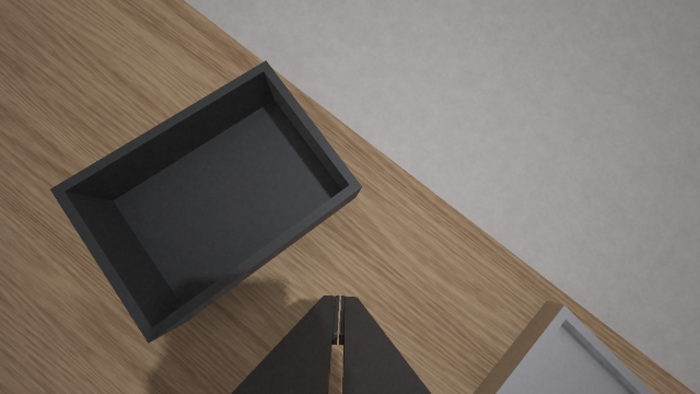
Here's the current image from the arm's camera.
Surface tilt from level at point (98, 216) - 90°
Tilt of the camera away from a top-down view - 10°
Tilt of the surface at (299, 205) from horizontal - 0°
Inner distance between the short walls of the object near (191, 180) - 130 millimeters
